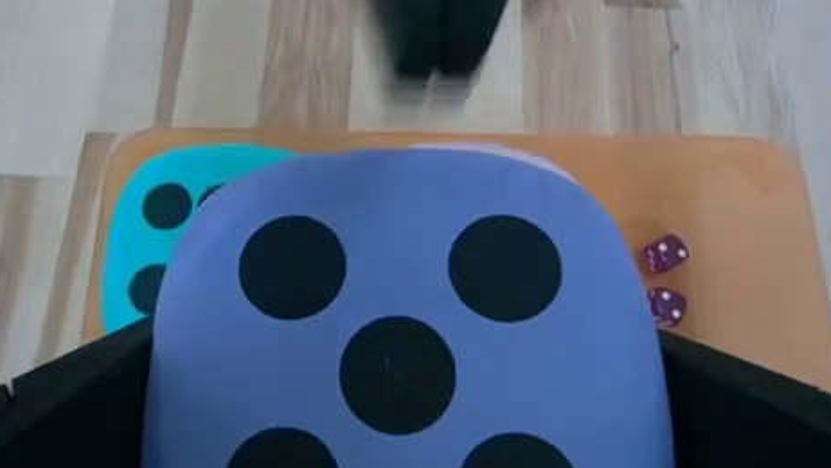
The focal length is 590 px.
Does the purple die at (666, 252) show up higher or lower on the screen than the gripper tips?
higher
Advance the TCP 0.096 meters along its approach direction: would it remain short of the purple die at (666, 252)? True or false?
true
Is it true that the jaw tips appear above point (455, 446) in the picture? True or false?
true
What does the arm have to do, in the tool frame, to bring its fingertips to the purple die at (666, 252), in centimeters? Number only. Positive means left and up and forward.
(-13.3, -4.0, 14.2)
